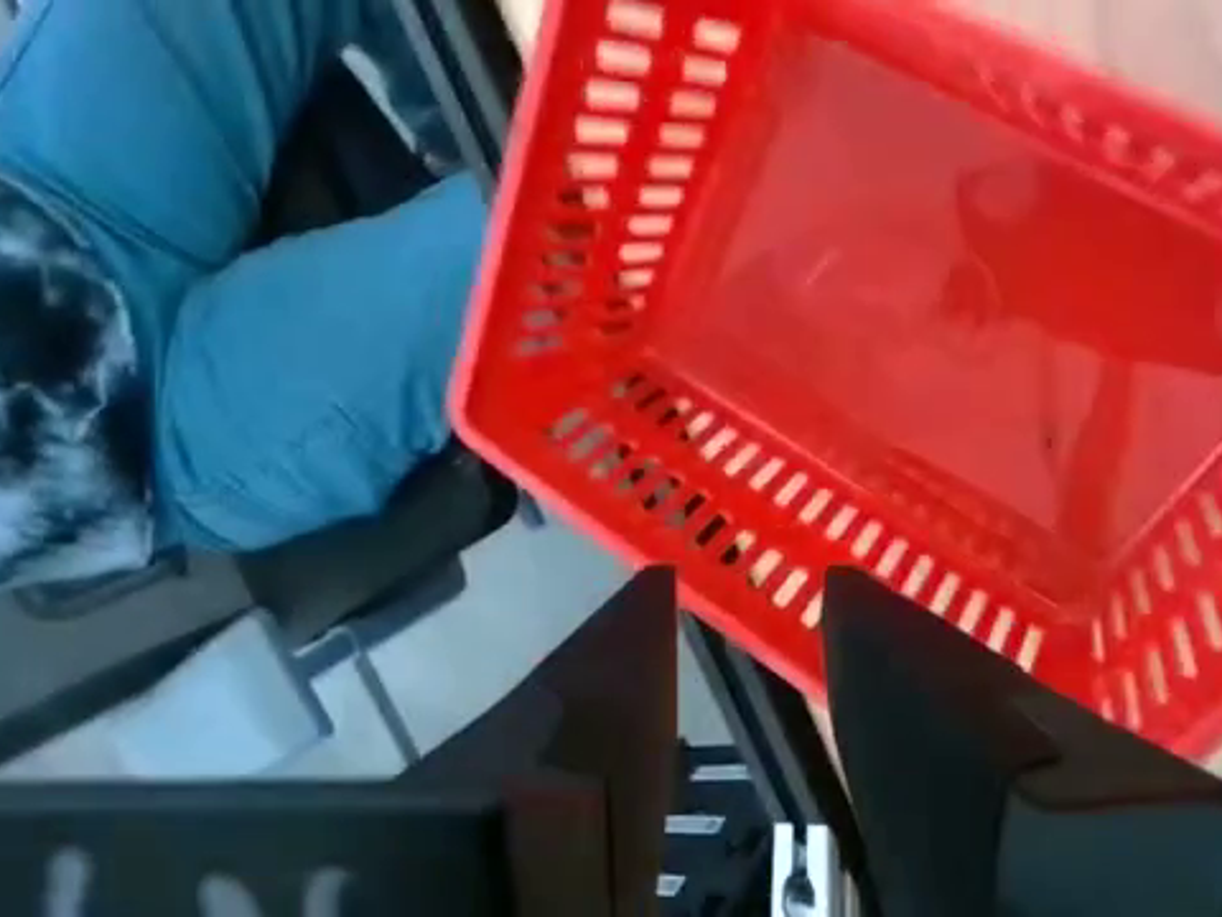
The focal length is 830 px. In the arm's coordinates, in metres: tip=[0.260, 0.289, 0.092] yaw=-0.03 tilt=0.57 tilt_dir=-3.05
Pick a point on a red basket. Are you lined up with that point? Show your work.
Red basket: at (925, 322)
Spot straight below the gripper: (958, 404)
Gap right in the image ≈ -0.010 m
Gap up in the image ≈ 0.017 m
Image right, in the arm's axes = (cos(yaw), sin(yaw)) = (cos(-0.03), sin(-0.03)) = (1.000, -0.030)
Image up, in the arm's axes = (-sin(yaw), cos(yaw)) = (0.030, 1.000)
Move = gap right * image right + gap up * image up = -0.010 * (1.000, -0.030) + 0.017 * (0.030, 1.000) = (-0.009, 0.017) m
Goal = tip + move = (0.260, 0.289) + (-0.009, 0.017) = (0.251, 0.306) m
Length of the move = sqrt((-0.009)^2 + 0.017^2) = 0.019 m
Lined up (within 0.02 m)? 0.019 < 0.02, so yes
